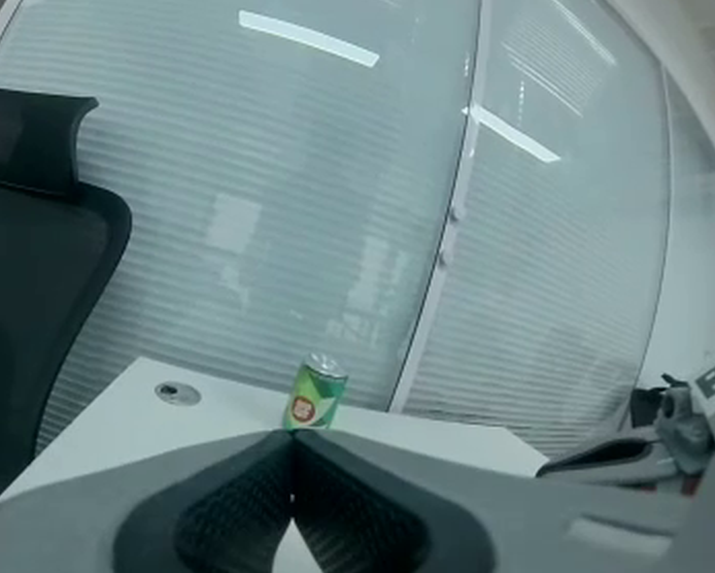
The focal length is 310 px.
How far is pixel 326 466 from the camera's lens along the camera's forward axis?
3.43 inches

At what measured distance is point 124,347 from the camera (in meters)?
0.48

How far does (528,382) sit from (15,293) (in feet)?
3.64

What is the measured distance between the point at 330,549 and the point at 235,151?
0.58 metres

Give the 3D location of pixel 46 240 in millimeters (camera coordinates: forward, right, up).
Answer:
(310, -444, 70)

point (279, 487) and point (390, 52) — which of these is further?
point (390, 52)

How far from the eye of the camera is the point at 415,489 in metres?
0.07

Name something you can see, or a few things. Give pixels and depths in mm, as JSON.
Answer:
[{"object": "green can", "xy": [314, 392], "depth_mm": 374}]

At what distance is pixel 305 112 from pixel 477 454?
0.71 metres

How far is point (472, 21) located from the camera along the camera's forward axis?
2.130ft

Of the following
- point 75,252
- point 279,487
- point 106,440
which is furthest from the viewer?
point 75,252

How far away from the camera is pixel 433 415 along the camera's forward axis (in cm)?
70.5

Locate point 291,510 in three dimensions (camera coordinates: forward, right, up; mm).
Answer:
(97, -21, -82)

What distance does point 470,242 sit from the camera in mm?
684

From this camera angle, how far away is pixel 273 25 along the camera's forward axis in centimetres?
50.3

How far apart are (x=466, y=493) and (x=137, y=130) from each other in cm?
66.5

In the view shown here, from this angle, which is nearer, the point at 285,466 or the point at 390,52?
the point at 285,466

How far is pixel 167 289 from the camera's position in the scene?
49.8 cm
